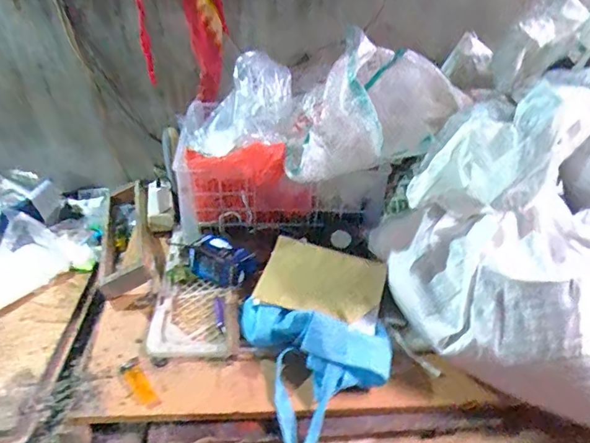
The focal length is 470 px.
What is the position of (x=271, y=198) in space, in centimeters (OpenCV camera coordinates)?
(-4.7, -4.5, 91.2)

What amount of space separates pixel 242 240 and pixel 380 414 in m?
0.44

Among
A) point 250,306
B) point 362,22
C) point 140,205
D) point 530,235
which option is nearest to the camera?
point 530,235

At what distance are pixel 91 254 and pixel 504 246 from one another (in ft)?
2.53

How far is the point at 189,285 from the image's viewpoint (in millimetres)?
859

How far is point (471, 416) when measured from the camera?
696 mm

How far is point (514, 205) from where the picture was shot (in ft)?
2.17

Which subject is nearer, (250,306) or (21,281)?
(250,306)

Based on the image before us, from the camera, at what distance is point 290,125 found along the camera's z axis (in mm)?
889

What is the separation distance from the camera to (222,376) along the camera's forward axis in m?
0.71

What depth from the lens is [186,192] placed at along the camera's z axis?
0.88m

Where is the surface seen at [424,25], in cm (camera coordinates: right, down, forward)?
(29.4, -44.4, 105.6)

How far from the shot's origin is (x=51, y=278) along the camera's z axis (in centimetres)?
94.4

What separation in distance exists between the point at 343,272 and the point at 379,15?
57.2 centimetres

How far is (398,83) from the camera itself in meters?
0.86

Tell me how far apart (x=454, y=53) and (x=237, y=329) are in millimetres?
766

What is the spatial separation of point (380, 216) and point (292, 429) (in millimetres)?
457

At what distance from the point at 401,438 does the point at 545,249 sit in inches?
13.79

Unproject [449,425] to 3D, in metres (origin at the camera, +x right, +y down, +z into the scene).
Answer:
(0.230, 0.303, 0.695)

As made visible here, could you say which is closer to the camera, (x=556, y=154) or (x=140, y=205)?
(x=556, y=154)

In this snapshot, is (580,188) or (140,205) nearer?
(580,188)

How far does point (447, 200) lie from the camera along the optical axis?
779 millimetres

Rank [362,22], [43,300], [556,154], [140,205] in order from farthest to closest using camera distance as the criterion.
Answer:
[140,205] → [362,22] → [43,300] → [556,154]
